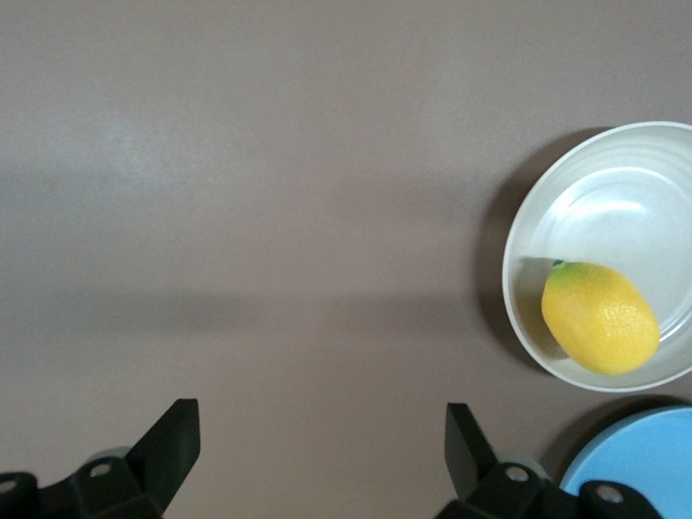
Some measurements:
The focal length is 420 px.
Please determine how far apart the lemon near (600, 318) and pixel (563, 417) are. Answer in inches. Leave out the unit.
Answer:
5
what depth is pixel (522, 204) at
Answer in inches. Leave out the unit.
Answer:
11
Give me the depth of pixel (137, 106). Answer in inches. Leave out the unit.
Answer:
11
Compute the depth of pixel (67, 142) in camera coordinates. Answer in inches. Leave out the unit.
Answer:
11
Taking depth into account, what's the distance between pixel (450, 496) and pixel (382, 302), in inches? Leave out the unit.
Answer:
7
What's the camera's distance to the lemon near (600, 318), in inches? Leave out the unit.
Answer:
10
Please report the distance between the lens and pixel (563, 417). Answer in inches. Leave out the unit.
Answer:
14
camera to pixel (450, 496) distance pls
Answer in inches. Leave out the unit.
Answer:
14
